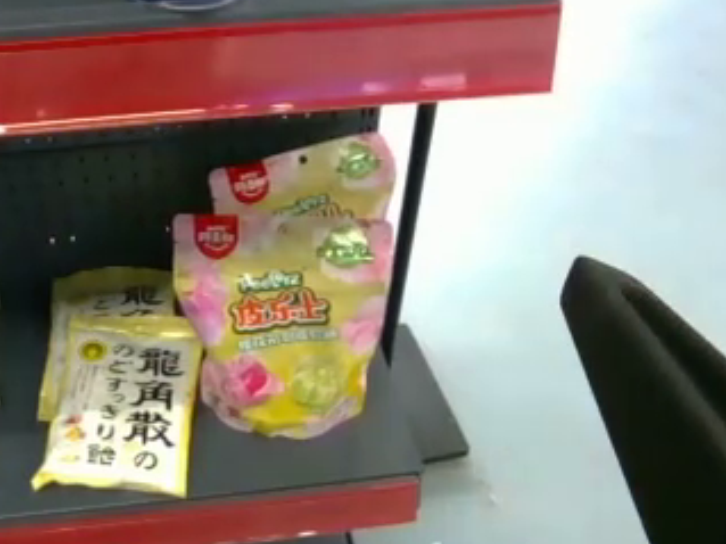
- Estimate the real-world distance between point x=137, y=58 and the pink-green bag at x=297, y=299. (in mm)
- 306 mm
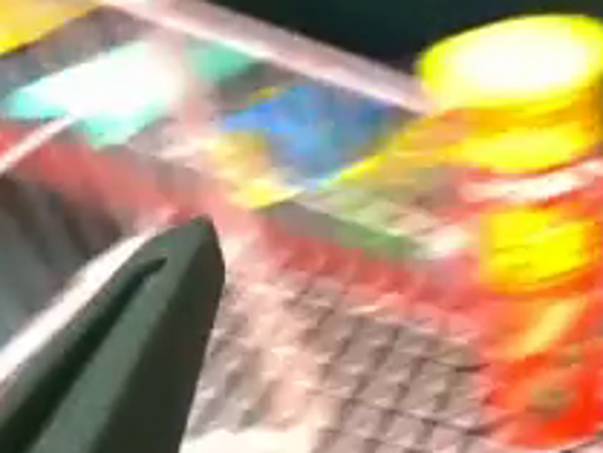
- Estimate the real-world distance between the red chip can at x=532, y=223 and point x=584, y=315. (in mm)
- 61 mm
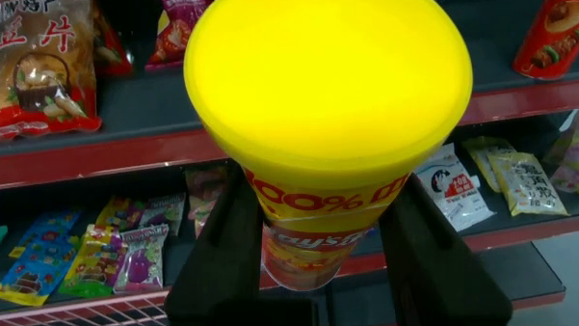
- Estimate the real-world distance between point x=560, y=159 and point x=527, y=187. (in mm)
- 106 mm
